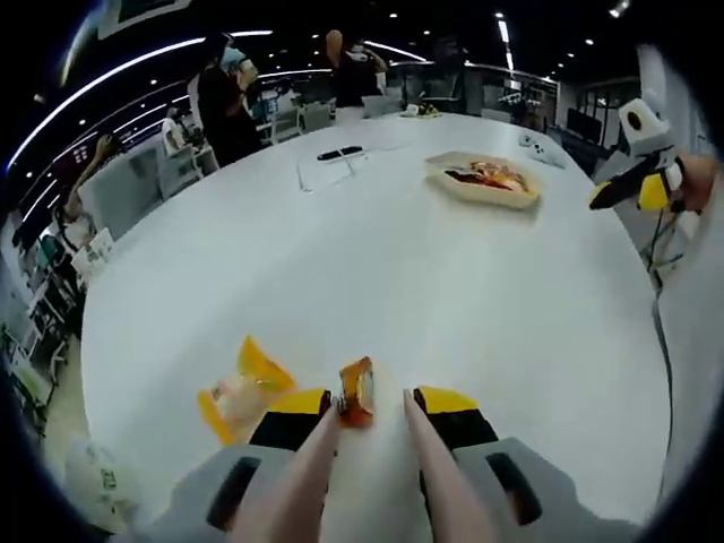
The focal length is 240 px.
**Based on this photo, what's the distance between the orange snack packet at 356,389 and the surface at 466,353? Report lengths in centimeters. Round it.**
8

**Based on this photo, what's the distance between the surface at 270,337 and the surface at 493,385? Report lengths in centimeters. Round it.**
17

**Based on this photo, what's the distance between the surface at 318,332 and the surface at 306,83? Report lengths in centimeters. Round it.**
560

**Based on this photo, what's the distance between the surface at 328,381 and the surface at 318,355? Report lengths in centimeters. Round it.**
2

